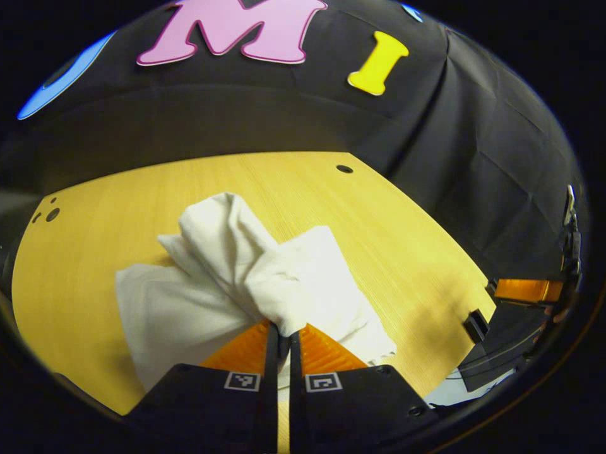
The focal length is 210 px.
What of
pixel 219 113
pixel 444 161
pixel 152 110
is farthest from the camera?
pixel 444 161

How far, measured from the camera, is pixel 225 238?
0.508ft

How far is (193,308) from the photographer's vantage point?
164 millimetres

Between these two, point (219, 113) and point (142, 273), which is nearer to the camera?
point (142, 273)

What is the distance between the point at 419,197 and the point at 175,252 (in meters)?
0.793

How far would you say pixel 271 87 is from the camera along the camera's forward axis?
0.305 meters

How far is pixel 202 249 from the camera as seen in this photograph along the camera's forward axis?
144 millimetres

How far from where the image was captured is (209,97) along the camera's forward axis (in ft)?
0.891

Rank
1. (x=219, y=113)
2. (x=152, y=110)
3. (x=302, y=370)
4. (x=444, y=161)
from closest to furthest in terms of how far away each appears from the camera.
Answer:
1. (x=302, y=370)
2. (x=152, y=110)
3. (x=219, y=113)
4. (x=444, y=161)

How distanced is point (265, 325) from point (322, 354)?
50 mm

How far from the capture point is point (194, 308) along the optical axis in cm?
16.4

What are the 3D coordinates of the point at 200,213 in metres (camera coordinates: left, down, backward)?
(0.084, -0.013, -0.151)

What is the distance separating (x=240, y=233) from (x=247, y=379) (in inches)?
4.86

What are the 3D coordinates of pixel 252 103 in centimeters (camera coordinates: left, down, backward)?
(9.5, -28.5, -32.9)

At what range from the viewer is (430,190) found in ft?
2.137

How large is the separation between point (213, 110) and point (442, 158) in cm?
71.4

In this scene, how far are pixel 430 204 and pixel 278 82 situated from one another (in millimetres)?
704

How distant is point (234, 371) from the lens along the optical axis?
6.5 cm

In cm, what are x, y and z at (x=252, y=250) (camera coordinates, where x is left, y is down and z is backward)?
(4.1, 2.1, -15.8)

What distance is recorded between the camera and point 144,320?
0.467ft

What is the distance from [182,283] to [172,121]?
344 millimetres

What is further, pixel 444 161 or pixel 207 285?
pixel 444 161

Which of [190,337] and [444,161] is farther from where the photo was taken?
[444,161]
